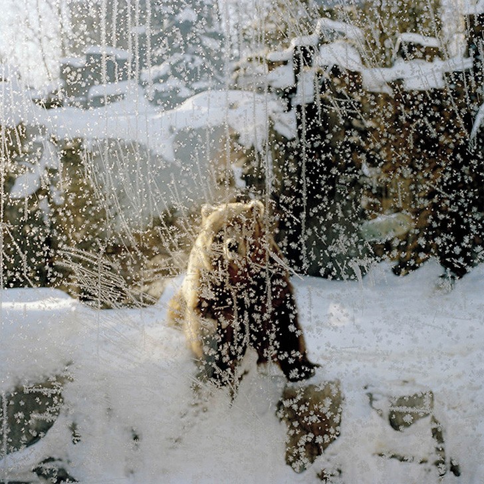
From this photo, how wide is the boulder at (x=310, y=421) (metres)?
0.38
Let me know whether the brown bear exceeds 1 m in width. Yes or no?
No.
